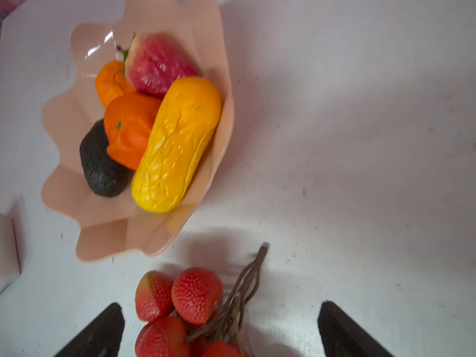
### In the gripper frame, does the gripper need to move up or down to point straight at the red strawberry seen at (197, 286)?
down

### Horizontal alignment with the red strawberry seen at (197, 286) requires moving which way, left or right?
left

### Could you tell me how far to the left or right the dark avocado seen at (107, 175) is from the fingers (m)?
left by 0.114 m

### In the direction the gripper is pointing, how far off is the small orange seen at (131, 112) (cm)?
13.4 cm

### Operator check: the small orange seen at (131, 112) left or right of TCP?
left

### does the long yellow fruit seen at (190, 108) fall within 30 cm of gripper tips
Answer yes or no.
yes

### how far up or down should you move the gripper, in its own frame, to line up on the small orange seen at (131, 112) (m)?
up by 0.060 m

